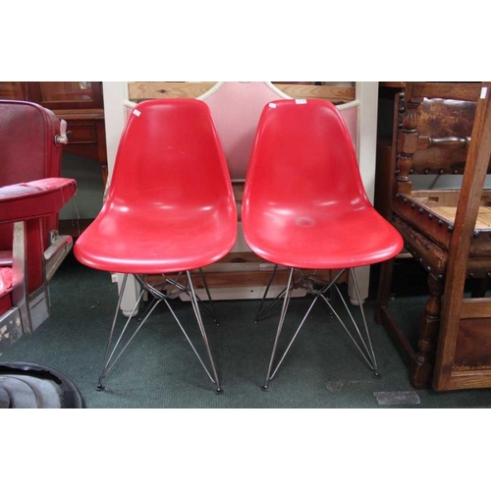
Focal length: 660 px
- how far away is the red plastic chair shell at x=164, y=195 from the camera in this shot
In centimetres, please.
- 204 centimeters
- Quick one: depth of the turned wood leg at x=427, y=336 in centimetres?
- 184 centimeters
- Work out how long the turned wood leg at x=427, y=336 is. In centimetres, please.
- 31 centimeters
- How wide is the turned wood leg at x=427, y=336, so I know how far to open the claw in centimetres?
- 5 centimeters
- From this photo, how wide is the red plastic chair shell at x=164, y=195 in centimetres?
- 39 centimeters
- What distance is the red chair backrest at x=170, y=158 from the camera at in centimetres?
- 201 centimeters
